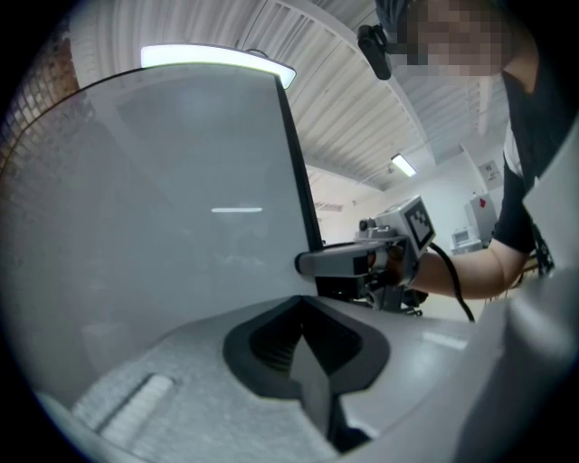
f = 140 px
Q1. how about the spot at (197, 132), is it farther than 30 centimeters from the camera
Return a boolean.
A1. False

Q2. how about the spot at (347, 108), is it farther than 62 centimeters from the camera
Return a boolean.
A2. True

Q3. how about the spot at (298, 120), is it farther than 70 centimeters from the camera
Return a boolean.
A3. True

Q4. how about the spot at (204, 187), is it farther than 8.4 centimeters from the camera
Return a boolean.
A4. True

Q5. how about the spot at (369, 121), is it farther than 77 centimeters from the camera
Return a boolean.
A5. True

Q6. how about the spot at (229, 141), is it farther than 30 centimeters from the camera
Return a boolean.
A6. False

